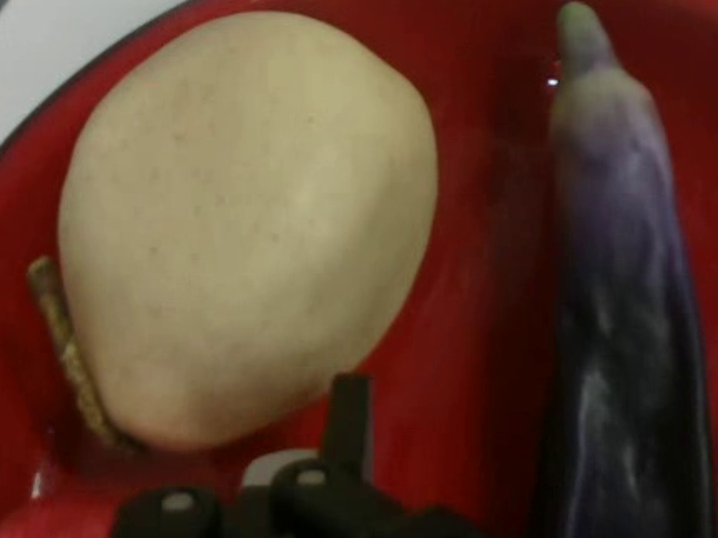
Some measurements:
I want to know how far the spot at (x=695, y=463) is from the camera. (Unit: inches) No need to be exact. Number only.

7

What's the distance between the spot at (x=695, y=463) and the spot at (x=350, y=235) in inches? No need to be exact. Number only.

3

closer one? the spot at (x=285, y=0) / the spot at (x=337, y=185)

spot at (x=337, y=185)

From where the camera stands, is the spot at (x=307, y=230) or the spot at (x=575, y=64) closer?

spot at (x=307, y=230)

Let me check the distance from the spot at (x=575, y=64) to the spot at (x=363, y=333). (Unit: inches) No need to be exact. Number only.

3

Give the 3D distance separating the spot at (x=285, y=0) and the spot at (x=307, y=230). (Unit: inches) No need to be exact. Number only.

3

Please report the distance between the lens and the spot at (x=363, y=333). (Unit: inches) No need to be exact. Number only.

8

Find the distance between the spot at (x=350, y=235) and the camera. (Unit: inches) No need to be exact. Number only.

7

